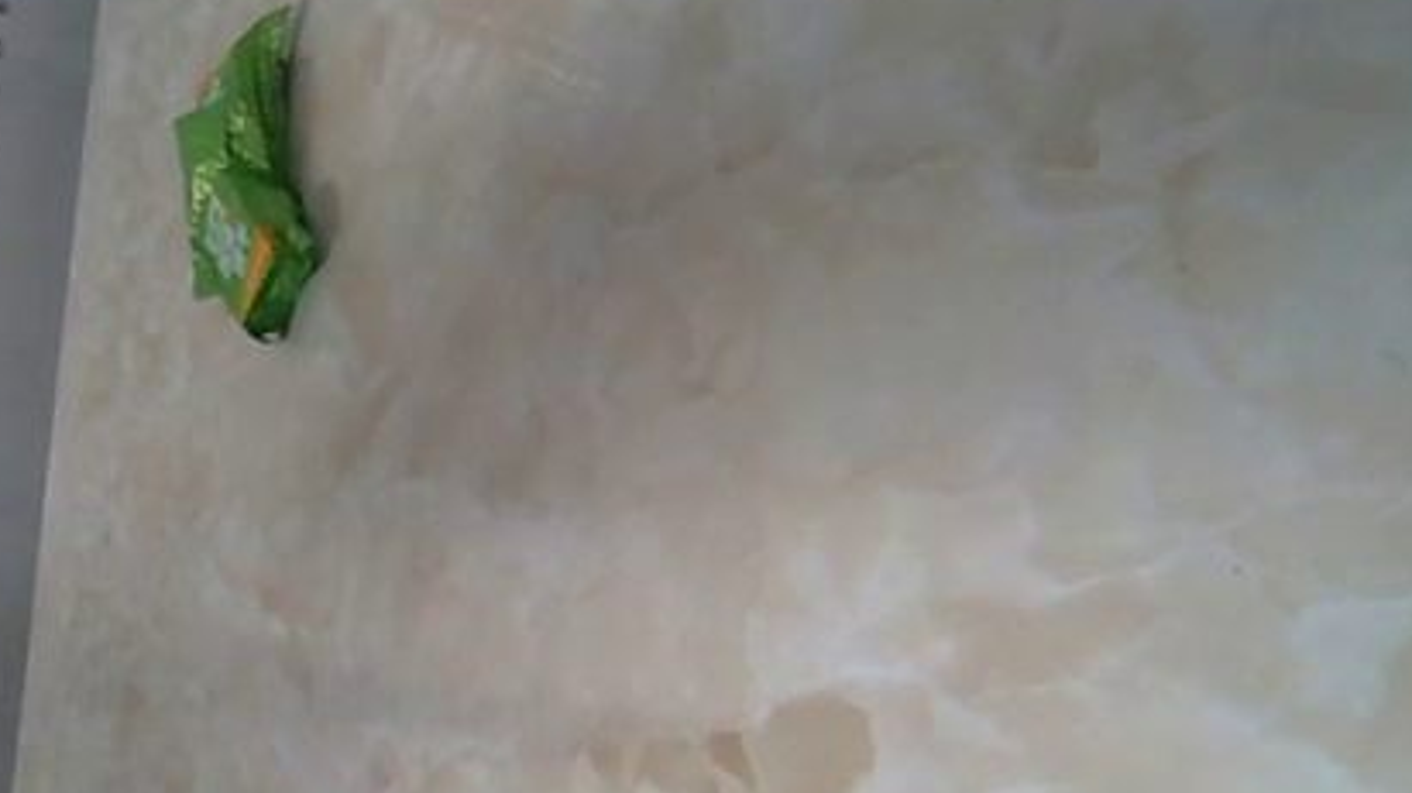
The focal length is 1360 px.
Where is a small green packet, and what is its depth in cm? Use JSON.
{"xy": [255, 255], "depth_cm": 41.4}
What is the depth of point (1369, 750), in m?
0.157
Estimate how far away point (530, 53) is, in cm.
32.9
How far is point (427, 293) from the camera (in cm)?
35.7
